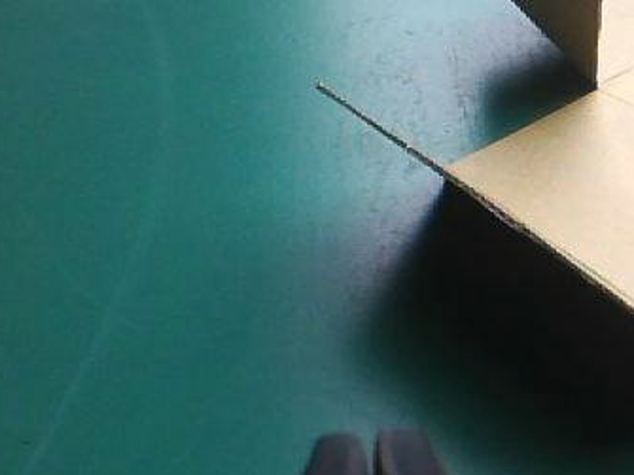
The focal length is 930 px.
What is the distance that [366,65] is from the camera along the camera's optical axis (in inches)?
20.16

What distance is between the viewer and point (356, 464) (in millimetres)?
105

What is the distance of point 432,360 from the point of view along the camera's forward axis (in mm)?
348

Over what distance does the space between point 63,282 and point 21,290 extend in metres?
0.017

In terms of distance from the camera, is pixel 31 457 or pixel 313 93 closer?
pixel 31 457

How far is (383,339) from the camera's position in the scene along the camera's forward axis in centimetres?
35.9

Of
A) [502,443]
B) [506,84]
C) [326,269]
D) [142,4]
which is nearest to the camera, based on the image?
[502,443]

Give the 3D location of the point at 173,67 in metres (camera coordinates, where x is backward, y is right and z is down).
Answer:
(-0.530, -0.080, -0.095)

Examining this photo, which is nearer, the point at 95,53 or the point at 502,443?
the point at 502,443

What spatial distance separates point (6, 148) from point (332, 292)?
20.4cm

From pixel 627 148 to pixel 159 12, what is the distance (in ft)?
0.979

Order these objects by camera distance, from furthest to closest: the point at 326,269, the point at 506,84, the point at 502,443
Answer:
1. the point at 506,84
2. the point at 326,269
3. the point at 502,443

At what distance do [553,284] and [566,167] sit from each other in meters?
0.078

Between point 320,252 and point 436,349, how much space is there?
74 mm

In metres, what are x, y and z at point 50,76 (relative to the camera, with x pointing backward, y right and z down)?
(-0.534, -0.148, -0.090)

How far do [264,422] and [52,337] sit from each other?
100 millimetres

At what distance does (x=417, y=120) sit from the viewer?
468mm

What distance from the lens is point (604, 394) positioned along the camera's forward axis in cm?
32.8

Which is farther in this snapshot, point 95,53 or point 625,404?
point 95,53

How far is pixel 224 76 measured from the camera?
0.518 metres

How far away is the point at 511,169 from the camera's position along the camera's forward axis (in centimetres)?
42.9

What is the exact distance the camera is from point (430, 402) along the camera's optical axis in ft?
1.094

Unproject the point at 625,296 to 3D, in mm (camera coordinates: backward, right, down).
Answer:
(-346, 116, 22)
